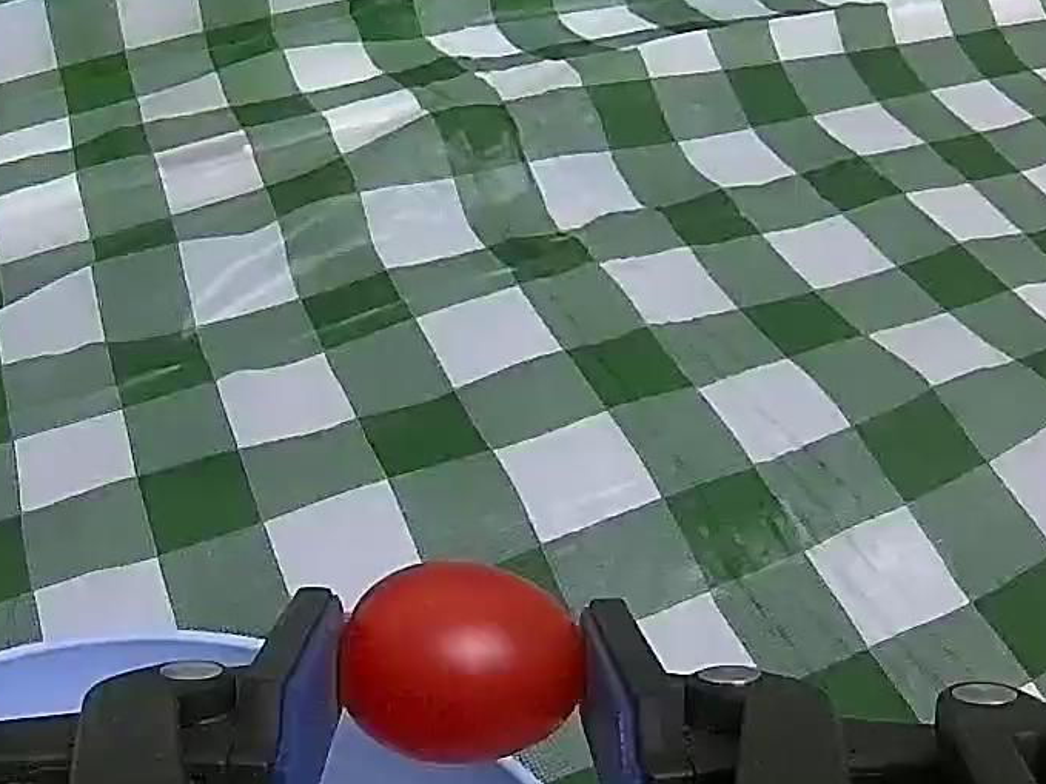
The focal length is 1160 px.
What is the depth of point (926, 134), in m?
0.413
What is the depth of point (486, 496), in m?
0.284
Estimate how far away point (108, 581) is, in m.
0.269
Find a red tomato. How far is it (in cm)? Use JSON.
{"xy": [462, 664], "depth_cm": 12.7}
